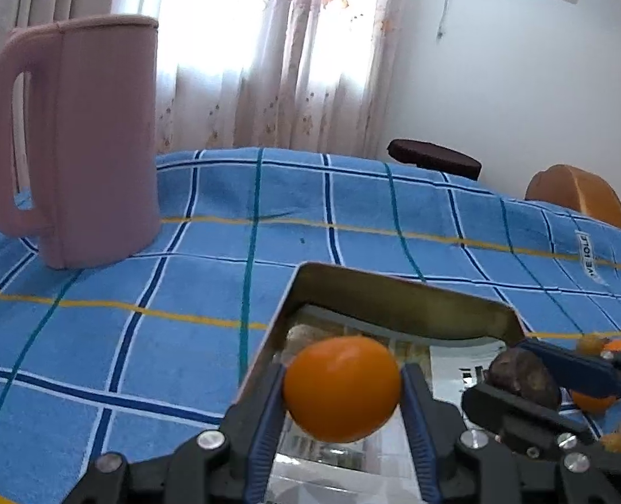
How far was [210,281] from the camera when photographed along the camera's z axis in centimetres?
26.9

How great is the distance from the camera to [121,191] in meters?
0.271

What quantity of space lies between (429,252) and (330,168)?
14.8cm

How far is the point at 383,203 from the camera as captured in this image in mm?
395

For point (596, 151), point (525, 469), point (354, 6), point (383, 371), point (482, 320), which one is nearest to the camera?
point (525, 469)

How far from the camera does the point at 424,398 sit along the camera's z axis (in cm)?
9.0

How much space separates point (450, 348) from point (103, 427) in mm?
225

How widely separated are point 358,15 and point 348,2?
0.204 metres

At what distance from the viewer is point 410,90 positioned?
2.346m

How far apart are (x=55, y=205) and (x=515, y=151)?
103.39 inches

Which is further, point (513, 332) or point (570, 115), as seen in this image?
point (570, 115)

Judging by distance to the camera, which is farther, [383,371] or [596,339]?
[596,339]

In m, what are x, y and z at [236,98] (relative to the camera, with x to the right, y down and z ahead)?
(-0.286, -0.581, 1.221)

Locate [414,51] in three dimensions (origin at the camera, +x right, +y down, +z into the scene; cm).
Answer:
(72.6, -151.1, 221.4)

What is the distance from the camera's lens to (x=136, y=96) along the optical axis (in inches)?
9.87

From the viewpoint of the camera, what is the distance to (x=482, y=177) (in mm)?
2318

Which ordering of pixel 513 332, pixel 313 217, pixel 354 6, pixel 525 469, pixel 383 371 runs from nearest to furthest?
1. pixel 525 469
2. pixel 383 371
3. pixel 513 332
4. pixel 313 217
5. pixel 354 6

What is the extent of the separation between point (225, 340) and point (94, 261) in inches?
6.10

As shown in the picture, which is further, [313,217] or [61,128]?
[313,217]

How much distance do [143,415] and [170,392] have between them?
0.022 m

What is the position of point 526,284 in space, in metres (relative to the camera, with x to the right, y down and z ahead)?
(0.235, 0.032, 0.330)

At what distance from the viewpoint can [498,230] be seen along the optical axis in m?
0.399

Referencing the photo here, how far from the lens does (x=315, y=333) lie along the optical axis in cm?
22.6
